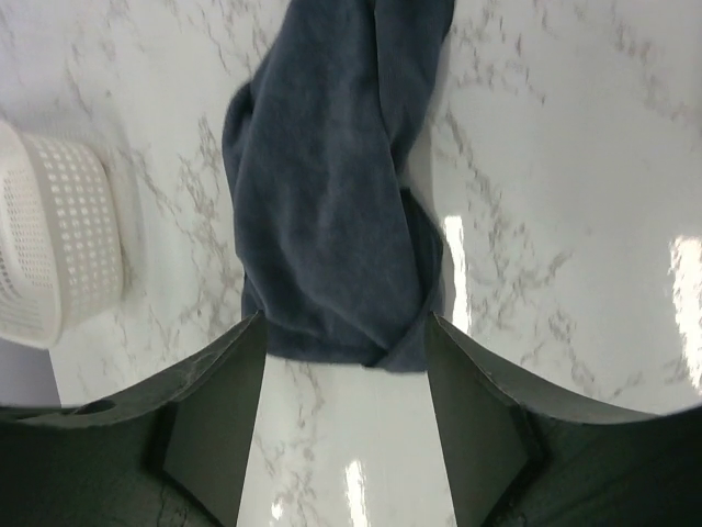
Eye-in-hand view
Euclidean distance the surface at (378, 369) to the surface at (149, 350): 31.2 cm.
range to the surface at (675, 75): 20.6 cm.
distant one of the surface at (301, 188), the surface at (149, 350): The surface at (149, 350).
